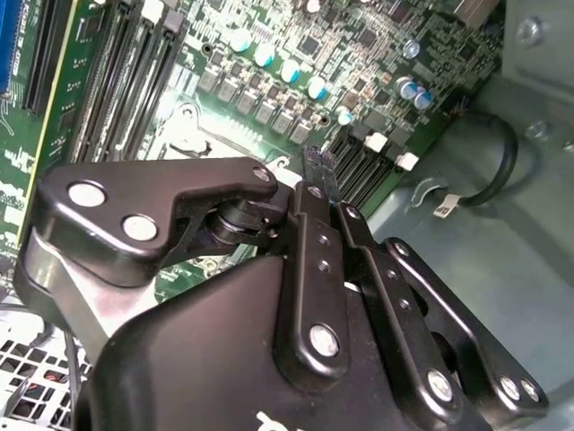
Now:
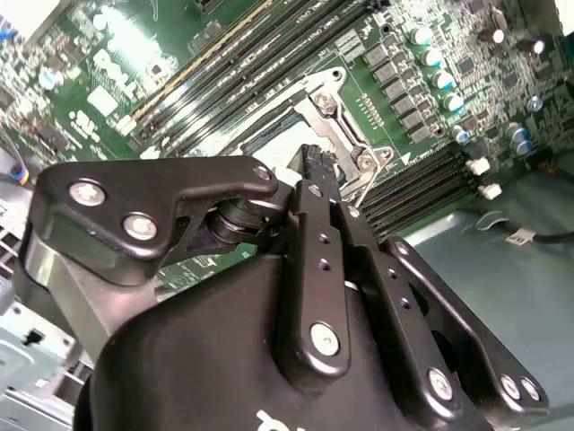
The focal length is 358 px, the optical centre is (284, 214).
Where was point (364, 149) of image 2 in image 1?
hidden
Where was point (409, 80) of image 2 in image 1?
[260, 85]
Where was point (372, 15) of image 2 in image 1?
[186, 43]
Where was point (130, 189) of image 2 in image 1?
on the gripper
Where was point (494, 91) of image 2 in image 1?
[357, 55]
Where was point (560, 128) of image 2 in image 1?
[461, 60]
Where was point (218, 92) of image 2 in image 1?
hidden
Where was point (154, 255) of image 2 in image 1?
on the gripper
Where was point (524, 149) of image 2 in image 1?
[423, 102]
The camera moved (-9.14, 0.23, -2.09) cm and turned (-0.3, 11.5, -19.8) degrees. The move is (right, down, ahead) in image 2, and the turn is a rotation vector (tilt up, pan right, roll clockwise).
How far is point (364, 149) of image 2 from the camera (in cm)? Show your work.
Match in image 1: hidden, so can't triangulate
Estimated depth ≈ 20.9 cm
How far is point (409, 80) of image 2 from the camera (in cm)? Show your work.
Match in image 1: (260, 85)
Lens distortion: small
With the camera's turn undone = (260, 85) rotated by (0.3, -11.5, 19.8) degrees = (235, 67)
Disparity in x = 235 - 409 = -174 px
Pixels from centre = 235 - 284 = -49 px
Depth = (focal length × move right - pixels from centre × move ahead) / disparity = (358 × (-9.14) - (-49) × (-2.09)) / (-174) = (-3272.12 - 102.41) / (-174) = -3374.53 / (-174) = 19.4 cm
